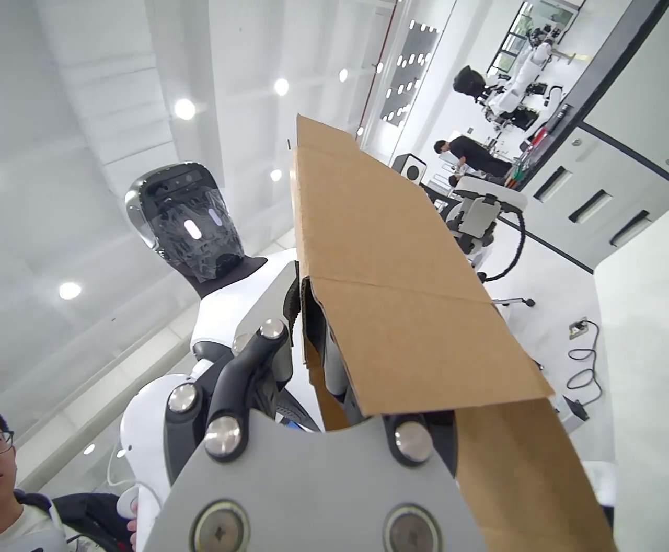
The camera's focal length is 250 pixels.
Is the point at (384, 115) further back in the scene than the point at (141, 341)?
A) No
B) Yes
Answer:
B) Yes
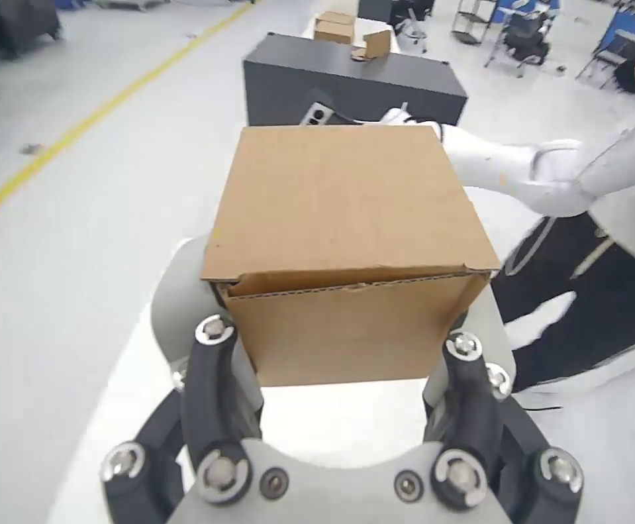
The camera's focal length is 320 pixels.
Is the point at (60, 496) further back in the scene than the point at (222, 134)?
A) Yes
B) No
Answer:
B) No
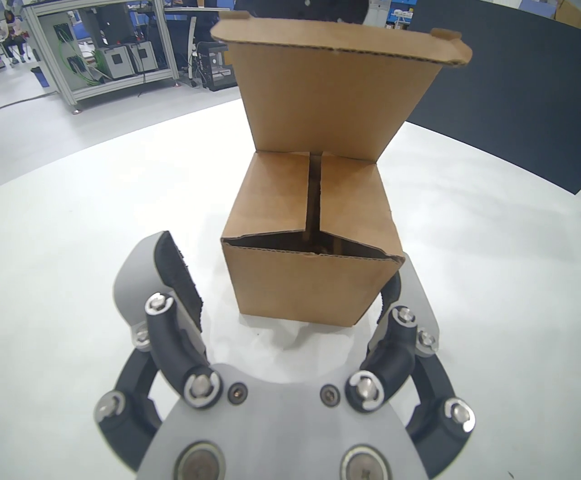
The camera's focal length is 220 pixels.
Is the point at (352, 235) further back in the scene than the point at (212, 64)?
A) No
B) Yes
Answer:
A) No
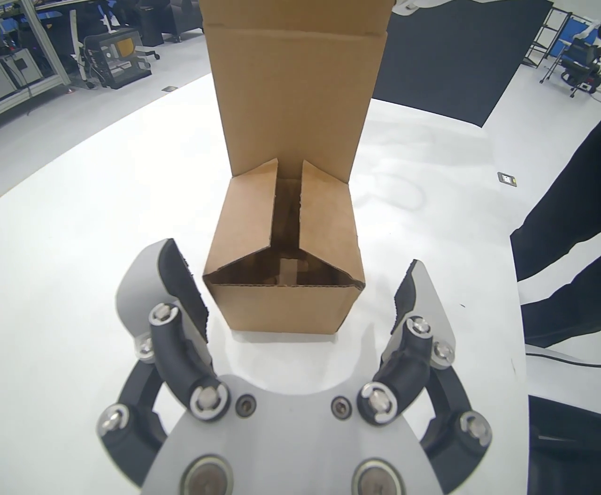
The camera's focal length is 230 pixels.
Is the point at (425, 230) further back in the scene than the point at (150, 348)?
A) Yes
B) No
Answer:
A) Yes
